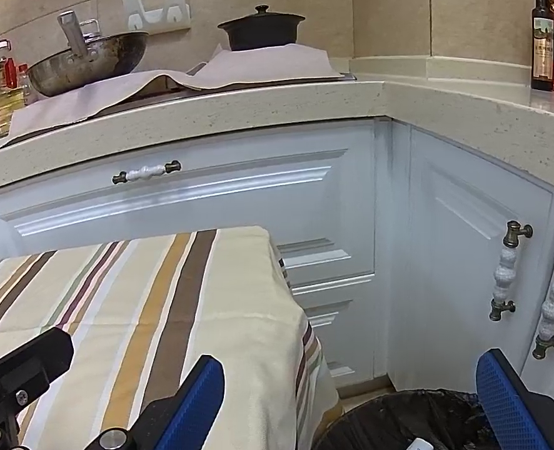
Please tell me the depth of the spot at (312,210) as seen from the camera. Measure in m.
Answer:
0.688 meters
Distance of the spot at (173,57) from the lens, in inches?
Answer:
41.2 inches
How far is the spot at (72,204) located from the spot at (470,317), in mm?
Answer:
667 millimeters
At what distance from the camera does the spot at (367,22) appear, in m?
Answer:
0.949 meters
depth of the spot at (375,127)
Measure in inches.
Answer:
25.0 inches
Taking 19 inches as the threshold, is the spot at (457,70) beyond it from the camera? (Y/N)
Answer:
Y
